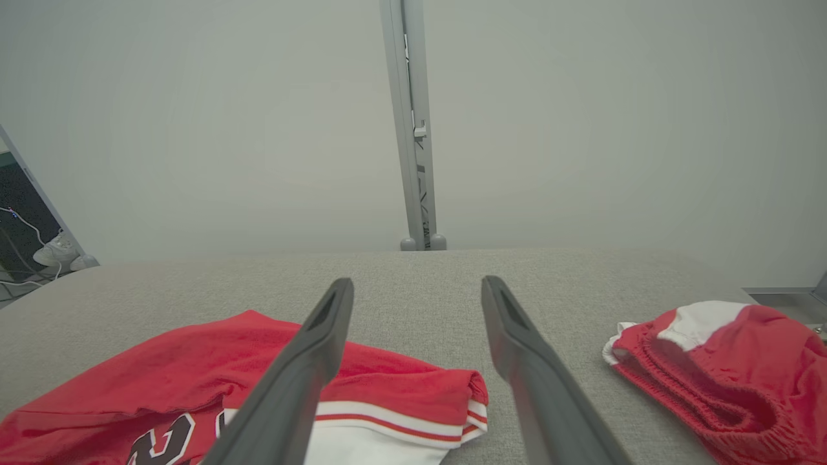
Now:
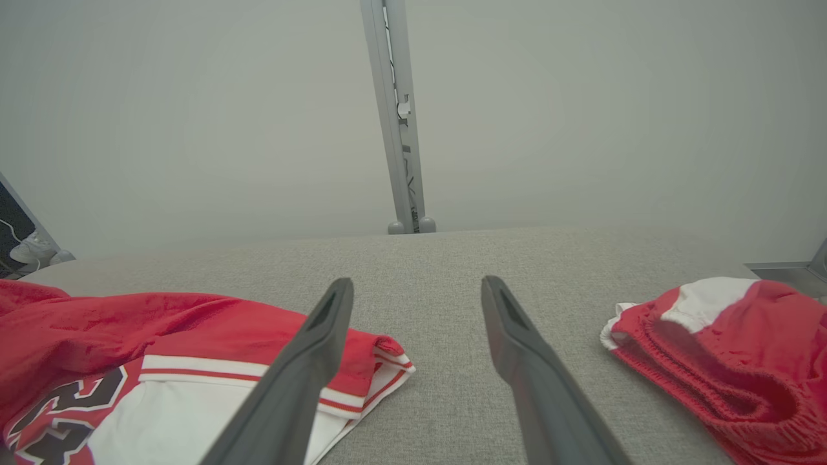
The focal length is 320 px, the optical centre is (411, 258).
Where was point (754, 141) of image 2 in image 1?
[756, 169]
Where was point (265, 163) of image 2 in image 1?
[286, 178]
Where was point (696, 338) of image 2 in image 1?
[689, 356]
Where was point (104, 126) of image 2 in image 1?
[136, 140]
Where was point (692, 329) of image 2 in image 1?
[686, 347]
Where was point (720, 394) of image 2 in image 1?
[710, 407]
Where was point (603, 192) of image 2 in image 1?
[609, 214]
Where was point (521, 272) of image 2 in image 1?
[530, 290]
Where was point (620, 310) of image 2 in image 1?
[621, 328]
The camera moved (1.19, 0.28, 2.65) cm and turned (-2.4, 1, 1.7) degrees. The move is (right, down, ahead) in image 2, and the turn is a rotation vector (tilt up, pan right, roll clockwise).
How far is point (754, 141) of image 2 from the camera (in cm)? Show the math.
Same point in image 1: (756, 169)
Lens distortion: too large to triangulate
Depth by eye ≈ 58.3 cm
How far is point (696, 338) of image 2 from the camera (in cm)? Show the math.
Same point in image 1: (689, 356)
Lens distortion: too large to triangulate
Depth by eye ≈ 19.1 cm
